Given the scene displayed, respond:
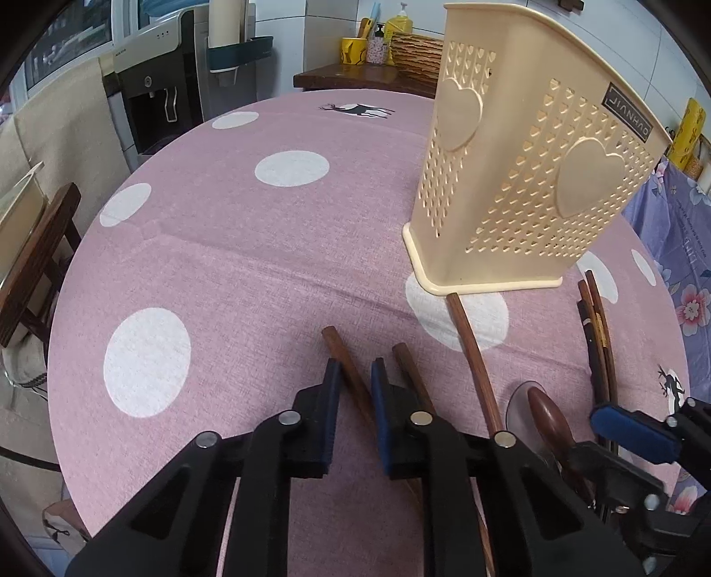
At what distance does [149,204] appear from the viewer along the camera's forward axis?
193 millimetres

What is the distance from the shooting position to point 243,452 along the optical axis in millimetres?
66

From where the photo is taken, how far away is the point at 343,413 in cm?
11.9

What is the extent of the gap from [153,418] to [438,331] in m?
0.164

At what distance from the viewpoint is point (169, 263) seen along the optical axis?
158 mm

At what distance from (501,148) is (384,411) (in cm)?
10.3

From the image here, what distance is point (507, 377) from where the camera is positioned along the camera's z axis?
0.438 feet

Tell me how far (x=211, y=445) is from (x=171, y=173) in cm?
28.5

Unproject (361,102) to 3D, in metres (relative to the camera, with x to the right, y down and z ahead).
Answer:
(0.008, -0.321, 0.362)

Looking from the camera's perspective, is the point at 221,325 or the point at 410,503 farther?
the point at 221,325

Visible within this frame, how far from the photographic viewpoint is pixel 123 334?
12.5 centimetres

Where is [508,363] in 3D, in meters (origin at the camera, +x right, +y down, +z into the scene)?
(0.089, 0.038, 0.138)

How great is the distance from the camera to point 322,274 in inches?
6.37

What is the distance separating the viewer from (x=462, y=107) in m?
0.087

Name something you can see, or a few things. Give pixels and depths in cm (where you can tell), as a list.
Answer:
- single brown chopstick [345, 359]
- pink dotted tablecloth [267, 274]: 15.8 cm

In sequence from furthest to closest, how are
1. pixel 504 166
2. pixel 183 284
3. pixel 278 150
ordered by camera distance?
pixel 278 150 → pixel 183 284 → pixel 504 166

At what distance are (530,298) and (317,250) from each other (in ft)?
0.500
